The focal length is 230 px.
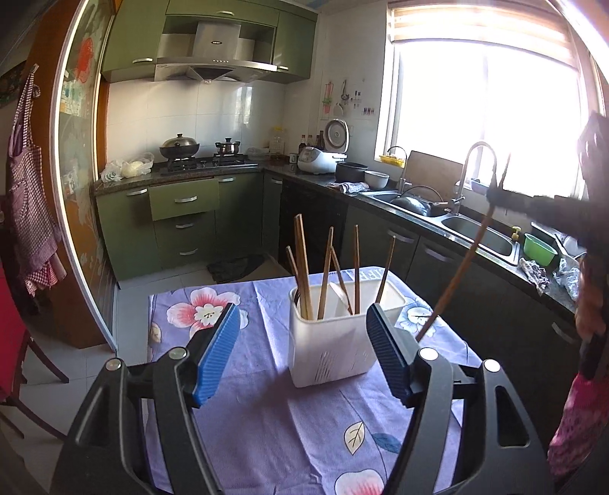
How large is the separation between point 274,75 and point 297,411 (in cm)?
224.9

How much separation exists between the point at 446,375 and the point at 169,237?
5.709ft

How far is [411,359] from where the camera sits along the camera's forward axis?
75 millimetres

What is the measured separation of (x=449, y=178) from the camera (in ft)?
3.642

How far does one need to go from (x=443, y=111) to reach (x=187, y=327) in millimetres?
1697

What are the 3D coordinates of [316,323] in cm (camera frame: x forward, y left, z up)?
(23.7, -1.5, -7.7)

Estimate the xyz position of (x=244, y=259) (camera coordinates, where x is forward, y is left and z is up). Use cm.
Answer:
(195.7, 49.8, -8.1)

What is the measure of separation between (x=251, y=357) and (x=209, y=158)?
1892 mm

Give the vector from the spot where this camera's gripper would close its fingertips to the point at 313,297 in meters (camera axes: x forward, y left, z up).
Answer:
(0.163, -0.015, -0.027)

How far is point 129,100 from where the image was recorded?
1226mm

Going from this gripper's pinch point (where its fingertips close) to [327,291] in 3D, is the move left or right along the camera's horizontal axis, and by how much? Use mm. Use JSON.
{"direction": "right", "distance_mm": 33}

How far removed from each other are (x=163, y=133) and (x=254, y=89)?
0.951 metres

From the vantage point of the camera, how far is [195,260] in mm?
1704

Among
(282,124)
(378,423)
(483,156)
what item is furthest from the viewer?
(282,124)

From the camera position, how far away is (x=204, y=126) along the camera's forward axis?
5.741 ft

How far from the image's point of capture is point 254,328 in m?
0.417

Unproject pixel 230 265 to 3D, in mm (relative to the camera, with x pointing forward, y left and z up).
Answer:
(1855, 594, -134)

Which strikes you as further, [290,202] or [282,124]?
[282,124]

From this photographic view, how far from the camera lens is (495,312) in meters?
0.588

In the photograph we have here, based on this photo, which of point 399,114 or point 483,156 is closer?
point 483,156

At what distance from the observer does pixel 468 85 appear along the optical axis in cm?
89.6

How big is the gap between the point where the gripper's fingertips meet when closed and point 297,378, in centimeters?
22.5

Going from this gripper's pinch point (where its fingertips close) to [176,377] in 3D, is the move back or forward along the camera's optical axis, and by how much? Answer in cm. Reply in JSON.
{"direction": "back", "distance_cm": 6.7}

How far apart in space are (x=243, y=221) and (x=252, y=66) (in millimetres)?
1233

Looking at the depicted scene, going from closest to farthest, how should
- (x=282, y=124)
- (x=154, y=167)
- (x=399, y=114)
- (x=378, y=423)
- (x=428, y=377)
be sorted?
(x=428, y=377)
(x=378, y=423)
(x=399, y=114)
(x=154, y=167)
(x=282, y=124)

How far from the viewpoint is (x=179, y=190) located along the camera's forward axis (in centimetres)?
131.0

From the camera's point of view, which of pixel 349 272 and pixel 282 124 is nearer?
pixel 349 272
